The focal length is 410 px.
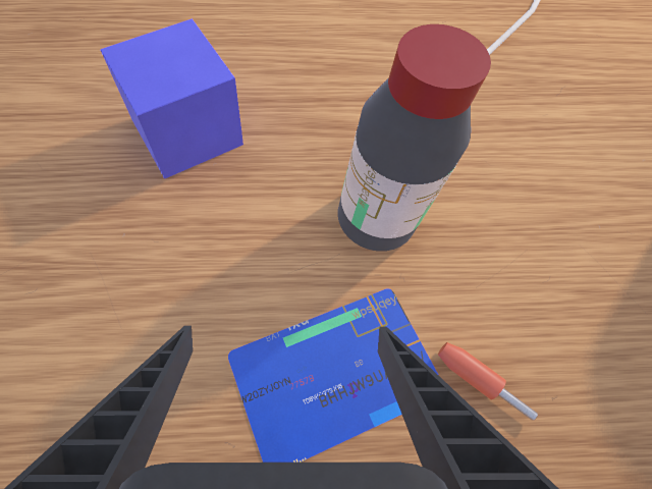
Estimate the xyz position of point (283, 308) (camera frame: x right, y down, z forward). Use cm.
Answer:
(-2.1, 3.1, 19.9)

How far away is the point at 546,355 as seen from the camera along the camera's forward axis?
0.20m

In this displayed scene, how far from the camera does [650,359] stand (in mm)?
207

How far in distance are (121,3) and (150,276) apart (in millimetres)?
216

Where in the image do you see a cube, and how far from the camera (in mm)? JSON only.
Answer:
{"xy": [177, 96], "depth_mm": 187}

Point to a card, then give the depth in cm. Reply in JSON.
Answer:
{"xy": [321, 378], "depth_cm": 18.5}

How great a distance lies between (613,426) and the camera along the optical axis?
0.19m

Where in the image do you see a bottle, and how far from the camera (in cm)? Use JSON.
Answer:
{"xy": [412, 136], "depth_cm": 14.6}

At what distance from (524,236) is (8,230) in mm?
272

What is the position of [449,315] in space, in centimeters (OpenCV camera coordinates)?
(6.0, 3.5, 20.6)

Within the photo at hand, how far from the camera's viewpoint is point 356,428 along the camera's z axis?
0.18 m

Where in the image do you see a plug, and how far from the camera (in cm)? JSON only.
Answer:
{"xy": [481, 377], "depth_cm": 18.3}

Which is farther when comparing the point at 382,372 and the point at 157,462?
the point at 382,372

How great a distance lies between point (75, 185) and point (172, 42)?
0.09 metres

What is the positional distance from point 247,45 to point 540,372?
26.0cm

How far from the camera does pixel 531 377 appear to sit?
19.7 centimetres

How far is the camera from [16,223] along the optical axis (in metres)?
0.20

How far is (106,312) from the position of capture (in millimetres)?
189

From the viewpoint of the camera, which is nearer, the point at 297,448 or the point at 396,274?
the point at 297,448

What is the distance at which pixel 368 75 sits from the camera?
0.27 metres
